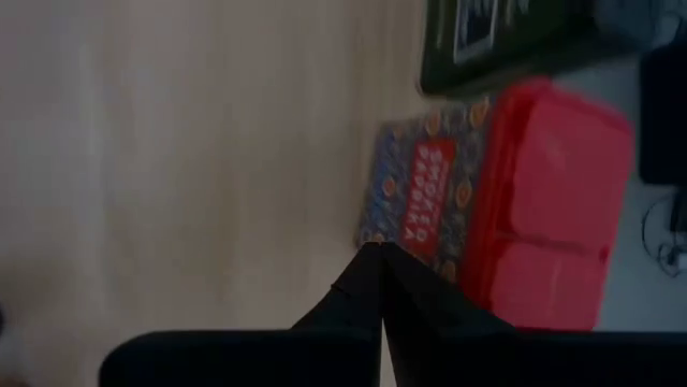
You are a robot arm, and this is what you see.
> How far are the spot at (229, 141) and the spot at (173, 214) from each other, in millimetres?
Straight-line distance, the spot at (229, 141) to the spot at (173, 214): 70 millimetres.
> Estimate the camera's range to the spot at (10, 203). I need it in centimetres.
The distance from the camera to the spot at (10, 203) is 23.0 centimetres.
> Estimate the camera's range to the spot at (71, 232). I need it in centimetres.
The z-distance from the camera to the spot at (71, 232) is 24.2 centimetres.
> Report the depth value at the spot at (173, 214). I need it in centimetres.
From the viewpoint of this photo, the spot at (173, 214) is 26.4 centimetres away.
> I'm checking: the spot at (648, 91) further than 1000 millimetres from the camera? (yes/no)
yes
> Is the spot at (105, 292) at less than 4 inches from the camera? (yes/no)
no
